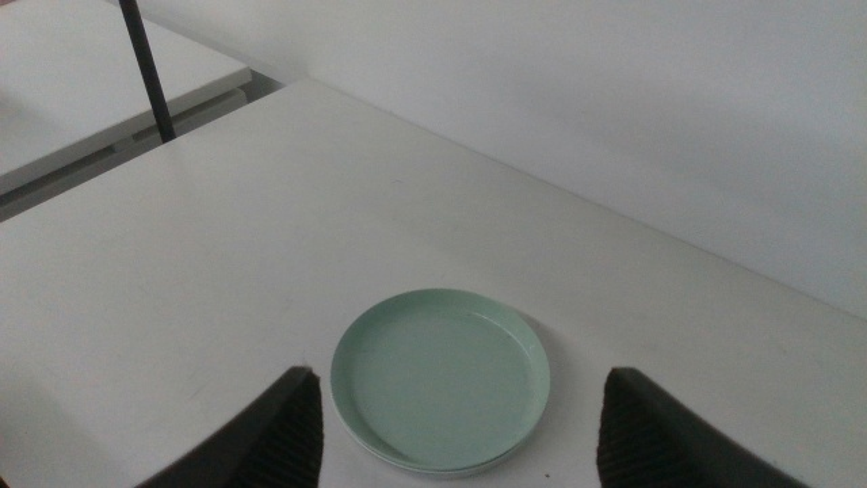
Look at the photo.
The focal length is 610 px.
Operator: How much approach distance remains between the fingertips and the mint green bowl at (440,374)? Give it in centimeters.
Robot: 37.0
